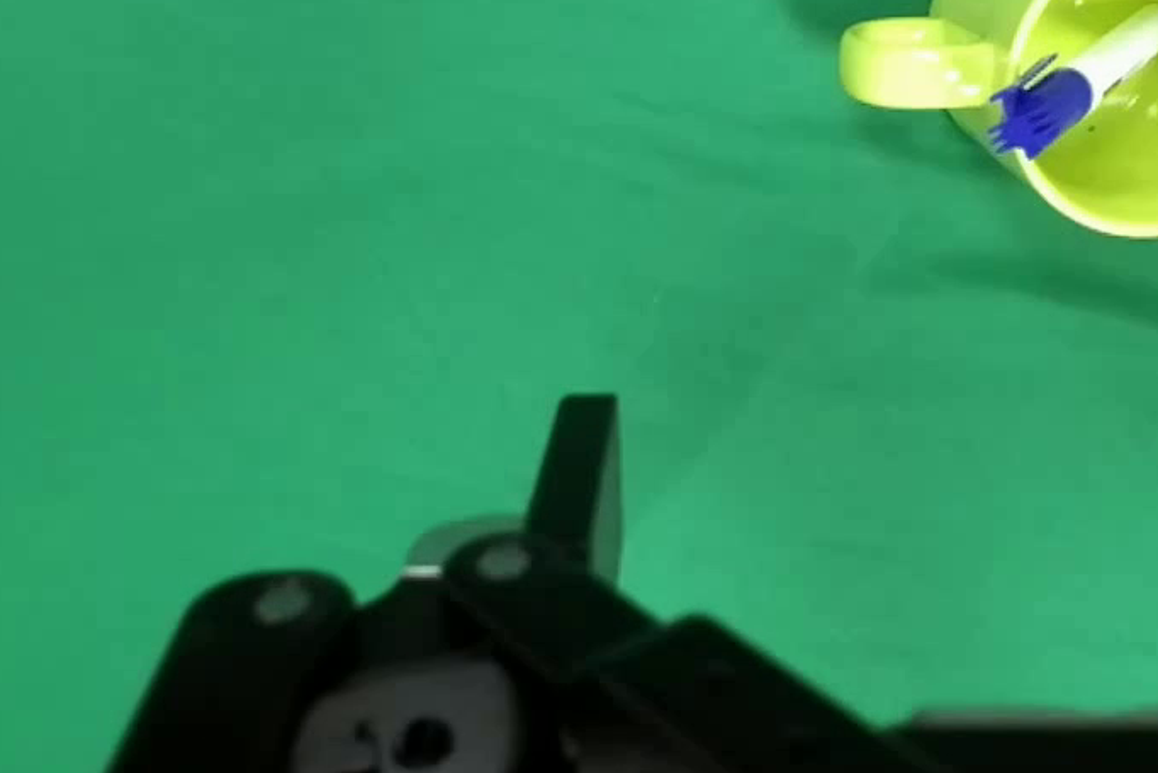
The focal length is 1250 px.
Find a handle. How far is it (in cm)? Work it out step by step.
Location: (921, 65)
Edges: (841, 62), (1004, 62)
Size in pixels = 1004 − 841 = 163 px
True size ≈ 4.6 cm
Distance from the camera = focal length × true size / size in pixels = 1250 × 4.6 / 163 = 35.3 cm
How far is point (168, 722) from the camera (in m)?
0.093
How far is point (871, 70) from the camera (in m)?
0.350
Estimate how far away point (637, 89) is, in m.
0.416
